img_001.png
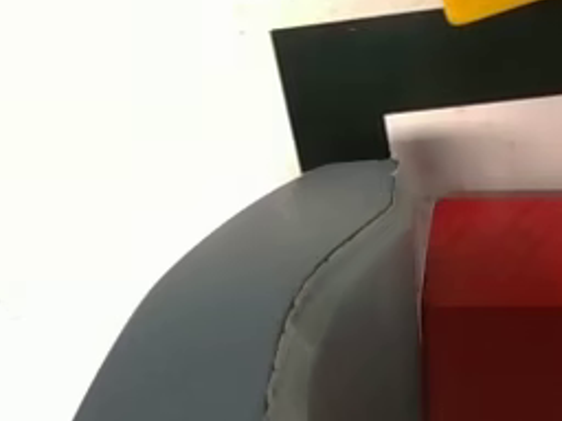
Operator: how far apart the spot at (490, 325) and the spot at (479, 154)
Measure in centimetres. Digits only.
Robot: 4.6
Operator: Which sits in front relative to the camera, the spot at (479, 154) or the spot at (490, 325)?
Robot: spot at (490, 325)
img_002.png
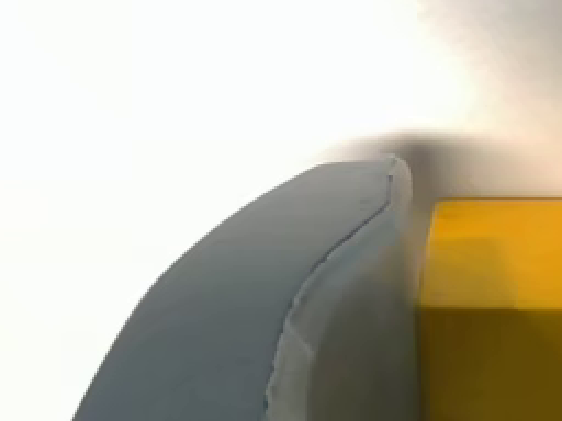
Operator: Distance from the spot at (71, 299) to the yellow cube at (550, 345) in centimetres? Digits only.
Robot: 11.5
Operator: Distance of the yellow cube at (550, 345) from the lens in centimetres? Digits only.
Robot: 12.0
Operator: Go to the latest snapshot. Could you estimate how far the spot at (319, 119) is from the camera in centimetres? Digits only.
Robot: 16.3
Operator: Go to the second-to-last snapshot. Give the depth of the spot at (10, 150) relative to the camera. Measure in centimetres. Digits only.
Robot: 18.2
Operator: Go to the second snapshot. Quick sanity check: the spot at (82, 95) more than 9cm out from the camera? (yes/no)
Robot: yes
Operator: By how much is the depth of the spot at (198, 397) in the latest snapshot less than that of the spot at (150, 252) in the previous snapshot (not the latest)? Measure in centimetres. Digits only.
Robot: 10.3
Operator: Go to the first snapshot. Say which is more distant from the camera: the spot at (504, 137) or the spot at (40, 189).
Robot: spot at (40, 189)
